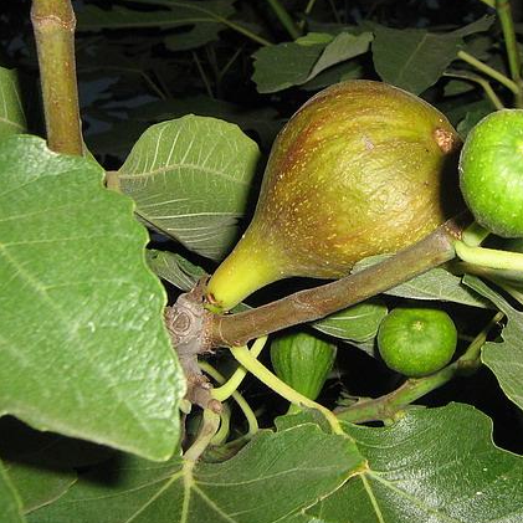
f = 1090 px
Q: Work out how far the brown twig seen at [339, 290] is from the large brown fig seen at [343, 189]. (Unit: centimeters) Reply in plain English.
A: The Euclidean distance from the brown twig seen at [339, 290] to the large brown fig seen at [343, 189] measures 2.7 cm.
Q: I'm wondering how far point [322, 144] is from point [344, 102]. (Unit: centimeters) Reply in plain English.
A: The direct distance between point [344, 102] and point [322, 144] works out to 1.2 cm.
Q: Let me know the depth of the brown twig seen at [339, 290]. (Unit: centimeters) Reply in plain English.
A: The brown twig seen at [339, 290] lies at roughly 24.6 cm from the camera.
